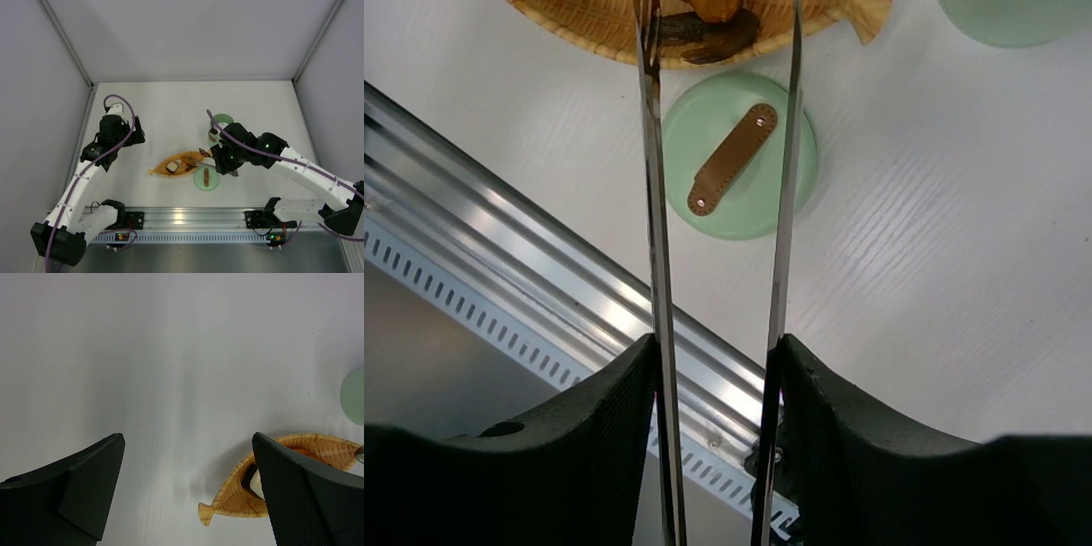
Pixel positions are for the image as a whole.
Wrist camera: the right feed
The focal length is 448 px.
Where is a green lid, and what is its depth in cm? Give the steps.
Pixel: (740, 154)
Edge pixels: (715, 236), (728, 72)
Span in the image = √((728 - 715)² + (236 - 72)²) = 165 px
Actual span ≈ 10.4 cm
Depth = focal length × actual span / span in the image = 448 × 10.4 / 165 = 28.2 cm
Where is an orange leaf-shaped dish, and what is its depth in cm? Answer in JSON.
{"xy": [586, 20], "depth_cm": 27.2}
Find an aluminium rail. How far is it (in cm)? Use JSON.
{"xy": [535, 228], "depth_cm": 35.0}
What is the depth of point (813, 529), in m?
0.086
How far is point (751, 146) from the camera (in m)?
0.270
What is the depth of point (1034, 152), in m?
0.272
